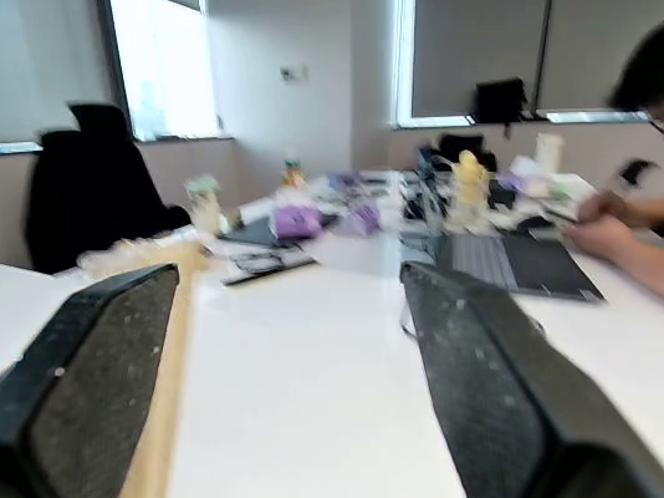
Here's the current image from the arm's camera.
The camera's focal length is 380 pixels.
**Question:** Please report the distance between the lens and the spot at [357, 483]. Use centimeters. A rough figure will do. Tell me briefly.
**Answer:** About 31 centimetres from the camera.

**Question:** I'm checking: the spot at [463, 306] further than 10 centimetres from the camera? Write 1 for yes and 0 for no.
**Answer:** 0

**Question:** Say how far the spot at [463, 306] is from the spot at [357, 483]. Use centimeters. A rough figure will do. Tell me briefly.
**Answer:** I'd say 30 centimetres.

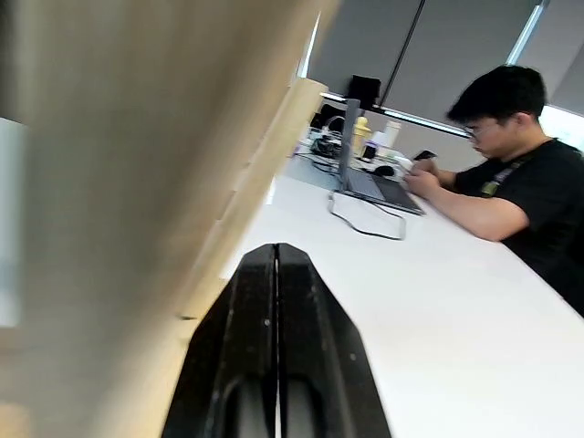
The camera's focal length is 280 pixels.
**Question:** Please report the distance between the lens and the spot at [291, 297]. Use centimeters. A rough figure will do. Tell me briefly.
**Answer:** About 7 centimetres from the camera.

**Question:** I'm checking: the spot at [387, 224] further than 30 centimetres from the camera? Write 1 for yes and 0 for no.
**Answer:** 1

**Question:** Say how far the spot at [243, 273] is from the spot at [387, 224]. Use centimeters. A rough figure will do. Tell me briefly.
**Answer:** I'd say 64 centimetres.

